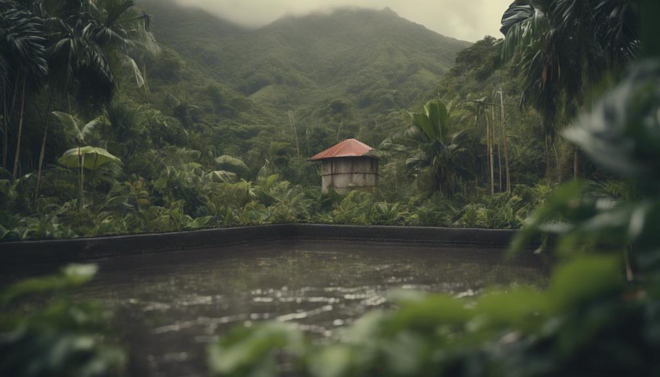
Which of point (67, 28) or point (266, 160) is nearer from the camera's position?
point (67, 28)

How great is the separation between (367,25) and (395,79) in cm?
3278

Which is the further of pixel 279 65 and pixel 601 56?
pixel 279 65

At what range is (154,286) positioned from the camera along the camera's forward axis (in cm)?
489

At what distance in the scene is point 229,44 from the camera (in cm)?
6172

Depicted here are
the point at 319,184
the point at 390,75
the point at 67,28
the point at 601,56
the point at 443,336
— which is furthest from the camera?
the point at 390,75

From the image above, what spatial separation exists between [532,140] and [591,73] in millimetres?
15262

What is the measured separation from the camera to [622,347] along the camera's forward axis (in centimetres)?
110

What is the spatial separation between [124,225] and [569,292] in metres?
10.4

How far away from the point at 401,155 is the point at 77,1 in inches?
464

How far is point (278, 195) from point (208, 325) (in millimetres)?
13234

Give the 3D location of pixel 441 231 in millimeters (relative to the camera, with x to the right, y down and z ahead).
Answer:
(2513, 964, 10156)

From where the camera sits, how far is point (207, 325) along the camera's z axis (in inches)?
124

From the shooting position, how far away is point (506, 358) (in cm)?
123

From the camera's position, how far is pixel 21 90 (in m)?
11.6

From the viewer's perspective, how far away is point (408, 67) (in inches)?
2093

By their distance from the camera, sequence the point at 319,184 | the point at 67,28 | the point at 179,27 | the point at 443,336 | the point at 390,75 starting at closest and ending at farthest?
1. the point at 443,336
2. the point at 67,28
3. the point at 319,184
4. the point at 390,75
5. the point at 179,27

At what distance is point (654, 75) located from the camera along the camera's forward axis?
1344mm

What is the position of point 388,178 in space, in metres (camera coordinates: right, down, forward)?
(3.52, -0.59, 26.91)

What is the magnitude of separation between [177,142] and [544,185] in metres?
20.2

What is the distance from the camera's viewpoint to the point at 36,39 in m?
10.2

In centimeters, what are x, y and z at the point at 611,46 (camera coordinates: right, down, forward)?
(470, -238, 750)
